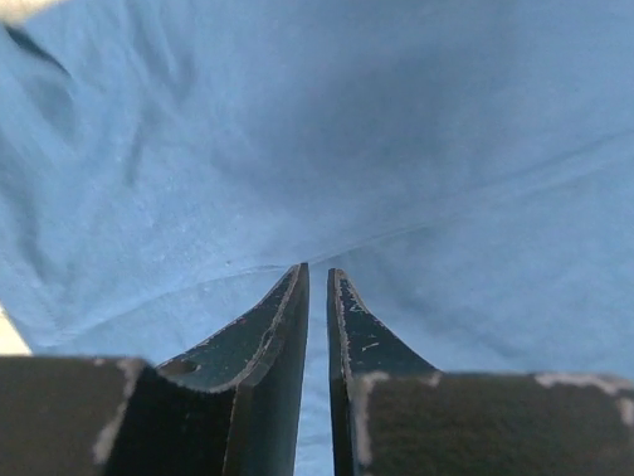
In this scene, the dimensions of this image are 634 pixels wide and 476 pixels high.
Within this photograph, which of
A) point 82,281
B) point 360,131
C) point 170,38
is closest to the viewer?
point 170,38

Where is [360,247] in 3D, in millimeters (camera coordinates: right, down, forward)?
(19, 4, 219)

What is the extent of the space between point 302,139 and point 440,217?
0.069 metres

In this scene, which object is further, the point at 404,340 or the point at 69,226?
the point at 404,340

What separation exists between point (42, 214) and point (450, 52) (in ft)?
0.589

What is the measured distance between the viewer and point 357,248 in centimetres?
21.9

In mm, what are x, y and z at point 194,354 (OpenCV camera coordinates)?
(-21, 19, 84)

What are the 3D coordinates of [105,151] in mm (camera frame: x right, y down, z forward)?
(-84, -34, 196)

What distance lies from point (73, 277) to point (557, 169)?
21.8 centimetres

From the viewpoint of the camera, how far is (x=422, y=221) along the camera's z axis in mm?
213

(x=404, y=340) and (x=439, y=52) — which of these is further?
(x=404, y=340)

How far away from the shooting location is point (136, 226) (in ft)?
0.700

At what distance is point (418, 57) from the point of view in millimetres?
181

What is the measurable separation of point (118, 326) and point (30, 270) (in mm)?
46

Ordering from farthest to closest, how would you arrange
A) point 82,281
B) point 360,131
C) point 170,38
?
point 82,281 → point 360,131 → point 170,38

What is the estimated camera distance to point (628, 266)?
0.742 ft

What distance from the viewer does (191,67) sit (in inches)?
7.07

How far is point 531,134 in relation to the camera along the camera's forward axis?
19.7 cm

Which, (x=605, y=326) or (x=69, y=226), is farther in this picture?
(x=605, y=326)

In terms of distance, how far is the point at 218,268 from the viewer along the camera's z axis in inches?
8.82

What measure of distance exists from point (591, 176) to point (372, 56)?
10.9 centimetres

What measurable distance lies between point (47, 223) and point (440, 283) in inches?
6.92

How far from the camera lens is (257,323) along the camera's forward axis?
3.94 inches
